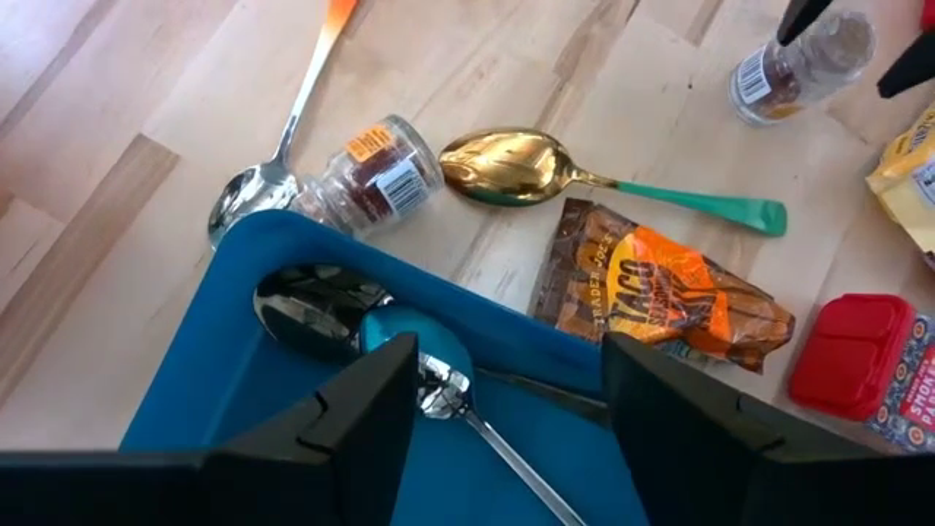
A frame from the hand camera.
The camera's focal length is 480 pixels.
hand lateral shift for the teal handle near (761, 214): Right 15 cm
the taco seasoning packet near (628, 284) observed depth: 24 cm
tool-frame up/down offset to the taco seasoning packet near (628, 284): Down 3 cm
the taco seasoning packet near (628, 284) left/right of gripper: Right
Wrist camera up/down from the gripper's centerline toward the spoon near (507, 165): Up
